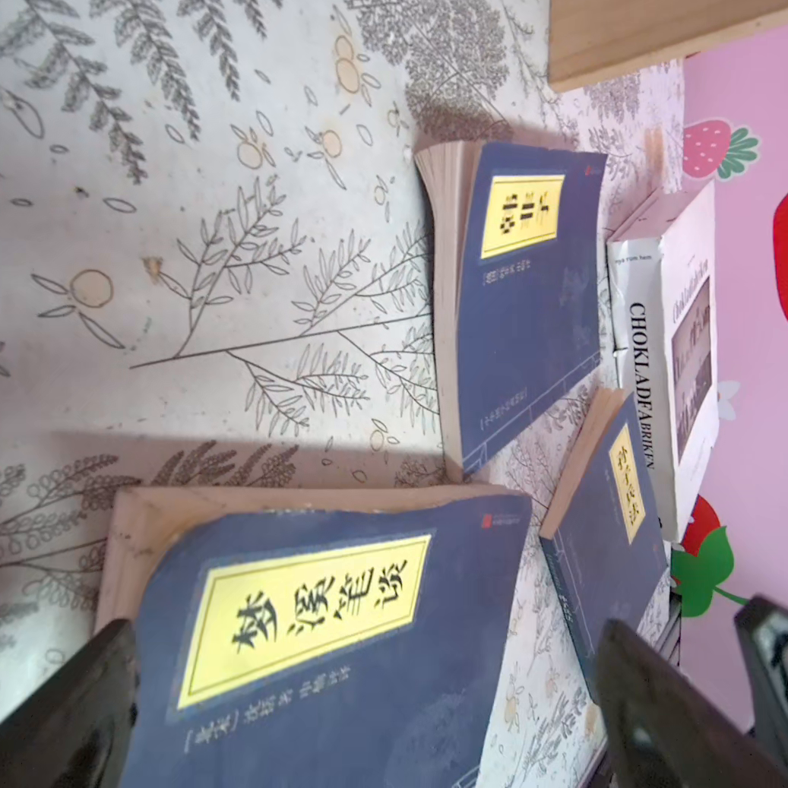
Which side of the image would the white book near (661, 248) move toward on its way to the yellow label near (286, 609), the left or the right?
left
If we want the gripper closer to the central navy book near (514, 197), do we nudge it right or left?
right
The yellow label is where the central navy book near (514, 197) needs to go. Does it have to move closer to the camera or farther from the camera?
closer
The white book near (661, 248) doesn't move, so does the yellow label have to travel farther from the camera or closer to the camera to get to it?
farther
